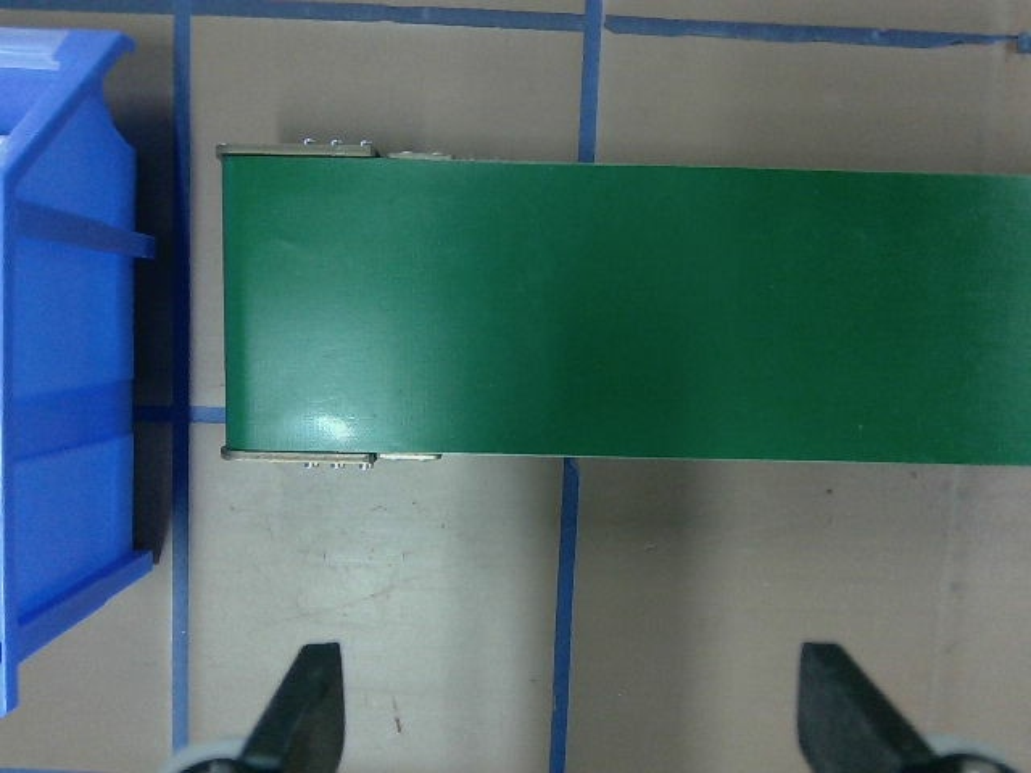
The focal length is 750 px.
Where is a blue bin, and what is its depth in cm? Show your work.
Position in the image: (70, 245)
Endpoints: (76, 31), (76, 622)
Apparent size = 622 − 31 = 591 px
True size ≈ 30.5 cm
Depth = focal length × true size / apparent size = 750 × 30.5 / 591 = 38.7 cm
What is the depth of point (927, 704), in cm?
47.7
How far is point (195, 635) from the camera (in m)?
0.469
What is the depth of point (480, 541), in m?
0.466
